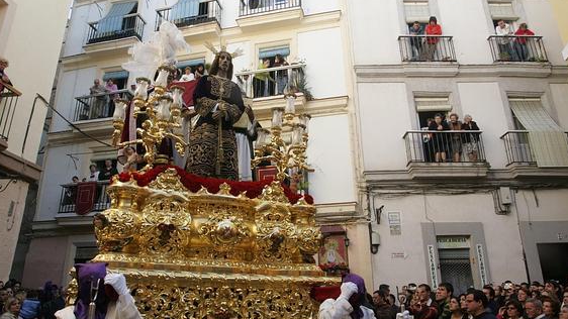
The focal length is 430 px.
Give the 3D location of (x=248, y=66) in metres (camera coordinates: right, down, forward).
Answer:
(-1.04, -2.72, 12.45)

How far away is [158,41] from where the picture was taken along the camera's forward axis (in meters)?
4.61

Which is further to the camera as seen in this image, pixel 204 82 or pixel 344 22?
pixel 344 22

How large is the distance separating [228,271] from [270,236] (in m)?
0.42

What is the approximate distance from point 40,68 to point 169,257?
314 inches

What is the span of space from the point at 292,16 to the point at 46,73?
6.46 m

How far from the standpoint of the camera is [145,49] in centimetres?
468

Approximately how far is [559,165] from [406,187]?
3506 millimetres

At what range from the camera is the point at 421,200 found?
32.7 feet

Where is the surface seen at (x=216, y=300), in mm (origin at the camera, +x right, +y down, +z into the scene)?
(-465, 977, 2949)

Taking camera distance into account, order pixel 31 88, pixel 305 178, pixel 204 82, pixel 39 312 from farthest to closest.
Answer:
1. pixel 305 178
2. pixel 31 88
3. pixel 39 312
4. pixel 204 82

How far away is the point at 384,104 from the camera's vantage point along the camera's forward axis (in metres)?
10.9

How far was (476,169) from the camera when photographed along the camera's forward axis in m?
9.73

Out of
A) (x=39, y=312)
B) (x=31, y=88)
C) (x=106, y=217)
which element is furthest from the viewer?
(x=31, y=88)

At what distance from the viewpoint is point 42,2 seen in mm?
9390

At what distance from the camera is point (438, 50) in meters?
11.5

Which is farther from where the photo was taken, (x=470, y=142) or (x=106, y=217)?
(x=470, y=142)

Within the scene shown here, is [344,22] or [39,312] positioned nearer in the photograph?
[39,312]

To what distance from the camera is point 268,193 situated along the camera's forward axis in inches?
140

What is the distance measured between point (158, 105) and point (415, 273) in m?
7.73

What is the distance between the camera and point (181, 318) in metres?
2.79

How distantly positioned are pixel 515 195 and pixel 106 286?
9.80 meters

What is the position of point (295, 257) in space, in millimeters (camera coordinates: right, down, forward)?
(96, 807, 3481)
